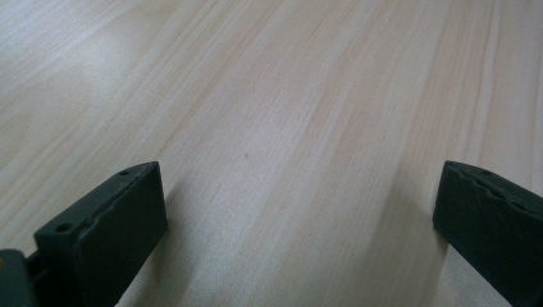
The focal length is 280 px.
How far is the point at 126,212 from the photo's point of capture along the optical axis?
0.07m

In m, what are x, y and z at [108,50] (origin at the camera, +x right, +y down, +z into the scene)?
(-0.080, -0.050, 0.134)

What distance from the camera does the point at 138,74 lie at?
0.419 ft

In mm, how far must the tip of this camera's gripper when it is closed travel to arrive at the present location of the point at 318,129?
20

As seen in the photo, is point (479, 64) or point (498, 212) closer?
point (498, 212)

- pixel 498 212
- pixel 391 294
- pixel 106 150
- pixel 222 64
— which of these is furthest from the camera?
pixel 222 64

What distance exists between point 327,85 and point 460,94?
0.195 ft

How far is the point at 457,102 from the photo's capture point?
0.397 ft

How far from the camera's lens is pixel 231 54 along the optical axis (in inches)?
5.27

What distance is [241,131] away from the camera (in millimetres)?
115

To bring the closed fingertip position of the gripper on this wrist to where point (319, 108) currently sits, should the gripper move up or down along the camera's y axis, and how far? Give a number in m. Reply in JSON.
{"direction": "up", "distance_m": 0.027}

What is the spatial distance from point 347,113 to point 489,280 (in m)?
0.07

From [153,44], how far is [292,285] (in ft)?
0.41

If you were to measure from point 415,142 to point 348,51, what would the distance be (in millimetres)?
55

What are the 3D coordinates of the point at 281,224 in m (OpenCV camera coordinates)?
(0.003, 0.025, 0.098)

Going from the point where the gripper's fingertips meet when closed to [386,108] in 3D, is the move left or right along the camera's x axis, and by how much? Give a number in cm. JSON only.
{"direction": "right", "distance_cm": 4.0}

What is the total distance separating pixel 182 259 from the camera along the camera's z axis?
0.304ft

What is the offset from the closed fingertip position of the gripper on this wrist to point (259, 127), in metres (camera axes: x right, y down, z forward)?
(-0.015, -0.018, 0.002)

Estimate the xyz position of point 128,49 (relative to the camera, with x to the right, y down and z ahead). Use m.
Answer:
(-0.070, -0.051, 0.135)

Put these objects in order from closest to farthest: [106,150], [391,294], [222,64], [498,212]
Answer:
[498,212] → [391,294] → [106,150] → [222,64]

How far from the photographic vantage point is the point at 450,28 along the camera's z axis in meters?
0.14

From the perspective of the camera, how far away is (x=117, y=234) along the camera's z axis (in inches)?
2.54

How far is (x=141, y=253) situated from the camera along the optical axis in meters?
0.07

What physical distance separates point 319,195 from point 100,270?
7.0 centimetres

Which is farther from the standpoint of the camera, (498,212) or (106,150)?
(106,150)

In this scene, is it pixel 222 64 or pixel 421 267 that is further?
pixel 222 64

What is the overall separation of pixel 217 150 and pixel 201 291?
51 millimetres
